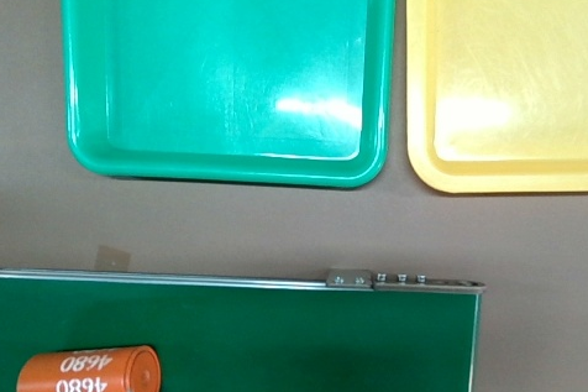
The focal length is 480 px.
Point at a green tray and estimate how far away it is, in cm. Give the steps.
Pixel: (213, 72)
Edges: (66, 76), (389, 76)
Apparent span = 389 - 66 = 323 px
Actual span ≈ 25.1 cm
Distance from the camera = focal length * actual span / apparent span = 480 * 25.1 / 323 = 37.3 cm
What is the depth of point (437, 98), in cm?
38.3
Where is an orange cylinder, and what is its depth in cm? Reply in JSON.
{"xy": [116, 379], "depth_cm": 31.7}
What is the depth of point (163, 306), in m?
0.348
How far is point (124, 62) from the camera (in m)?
0.387
